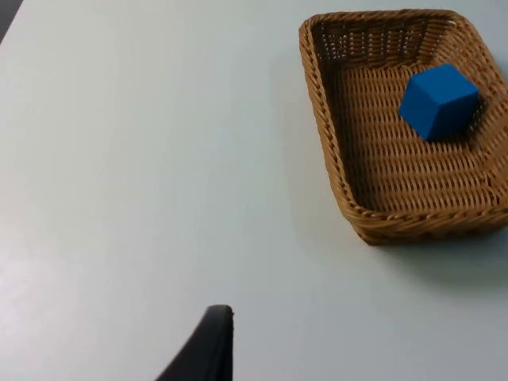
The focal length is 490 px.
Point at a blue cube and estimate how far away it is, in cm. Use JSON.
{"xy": [440, 99], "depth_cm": 48.6}
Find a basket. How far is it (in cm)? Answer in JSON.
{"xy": [405, 188], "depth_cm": 49.2}
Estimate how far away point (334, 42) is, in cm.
58.3
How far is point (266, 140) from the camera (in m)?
0.54
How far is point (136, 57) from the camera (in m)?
0.63
